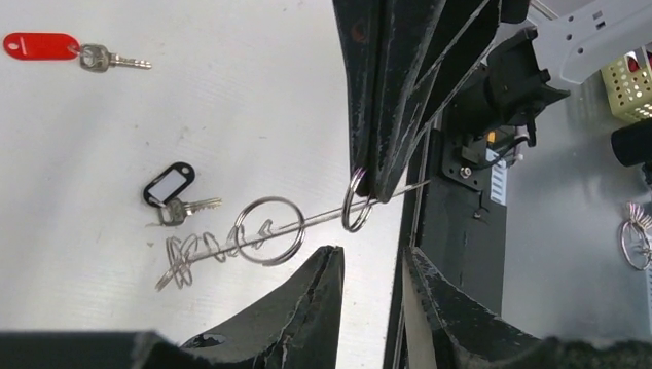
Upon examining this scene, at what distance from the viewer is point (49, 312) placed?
331 mm

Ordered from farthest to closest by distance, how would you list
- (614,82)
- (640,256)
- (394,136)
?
1. (614,82)
2. (640,256)
3. (394,136)

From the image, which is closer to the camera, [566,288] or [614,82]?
[566,288]

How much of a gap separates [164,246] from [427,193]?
11.30 inches

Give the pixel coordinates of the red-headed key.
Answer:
(73, 50)

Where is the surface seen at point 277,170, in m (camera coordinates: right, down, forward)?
(-0.046, -0.013, 0.439)

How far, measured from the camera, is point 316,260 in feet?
0.412

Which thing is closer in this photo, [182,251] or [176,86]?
[182,251]

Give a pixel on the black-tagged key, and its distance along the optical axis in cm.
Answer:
(173, 193), 38.6 cm

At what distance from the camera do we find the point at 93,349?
0.114ft

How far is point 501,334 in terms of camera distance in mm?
72

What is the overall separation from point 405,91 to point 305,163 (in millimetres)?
326

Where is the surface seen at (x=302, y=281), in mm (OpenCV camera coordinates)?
(-5, 24, 109)

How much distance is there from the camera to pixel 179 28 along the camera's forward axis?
438mm

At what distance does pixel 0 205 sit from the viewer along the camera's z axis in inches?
13.32

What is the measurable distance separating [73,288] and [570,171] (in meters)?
0.646

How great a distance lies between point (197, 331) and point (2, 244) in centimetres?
14.7

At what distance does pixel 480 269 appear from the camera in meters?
0.514

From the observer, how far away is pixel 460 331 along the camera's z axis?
0.075 meters
